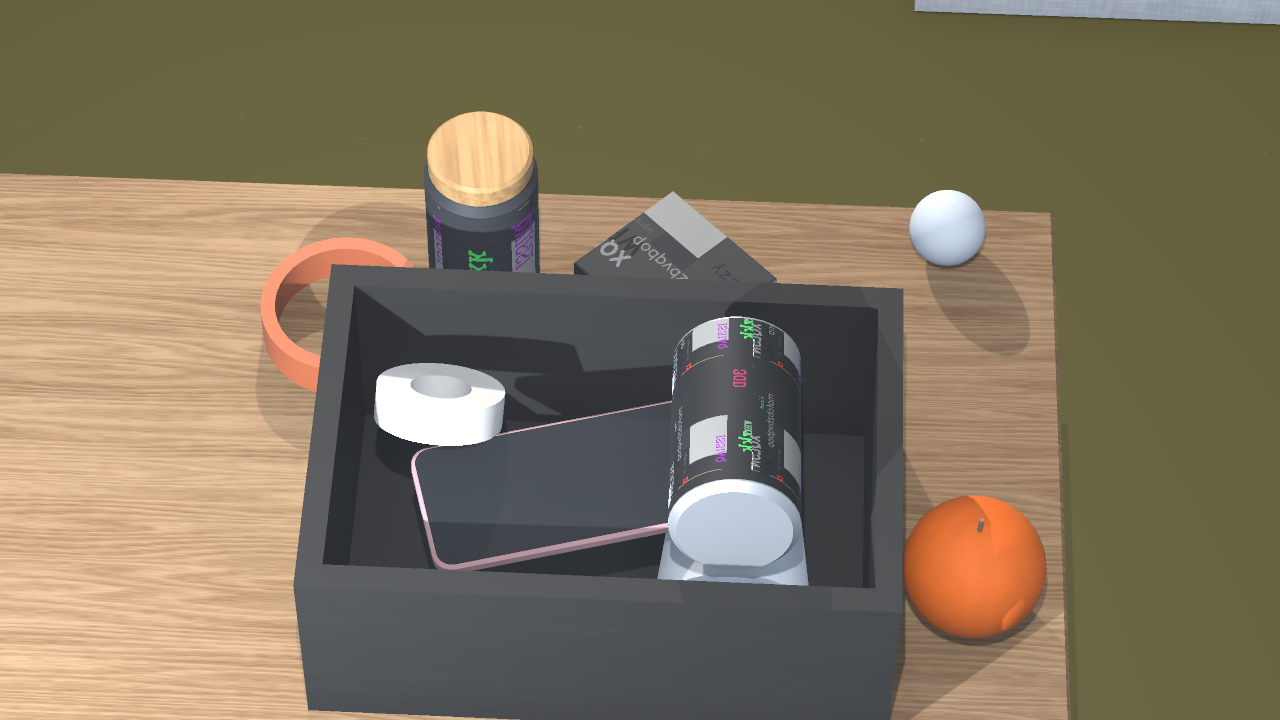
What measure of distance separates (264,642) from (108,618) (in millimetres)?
84

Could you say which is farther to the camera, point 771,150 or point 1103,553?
point 771,150

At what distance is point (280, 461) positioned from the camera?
2.002 m

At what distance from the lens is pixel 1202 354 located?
3.210 metres

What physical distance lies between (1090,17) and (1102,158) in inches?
6.68

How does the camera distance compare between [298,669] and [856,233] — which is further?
[856,233]

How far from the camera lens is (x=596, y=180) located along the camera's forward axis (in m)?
3.317

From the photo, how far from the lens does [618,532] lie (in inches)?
73.73

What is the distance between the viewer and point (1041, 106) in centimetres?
337.4

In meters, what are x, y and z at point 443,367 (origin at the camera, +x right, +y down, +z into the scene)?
(-0.103, 0.004, 1.933)

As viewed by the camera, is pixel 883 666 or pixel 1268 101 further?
pixel 1268 101

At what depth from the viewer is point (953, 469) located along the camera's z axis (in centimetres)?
200.4

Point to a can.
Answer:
[735,444]

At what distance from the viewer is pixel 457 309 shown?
193.6cm

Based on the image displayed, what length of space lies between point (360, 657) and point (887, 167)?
1.544 m

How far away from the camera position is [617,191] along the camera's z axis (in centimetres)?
331.0

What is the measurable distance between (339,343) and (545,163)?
1.439m

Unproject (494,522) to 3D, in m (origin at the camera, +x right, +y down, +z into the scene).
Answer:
(-0.074, 0.083, 1.874)
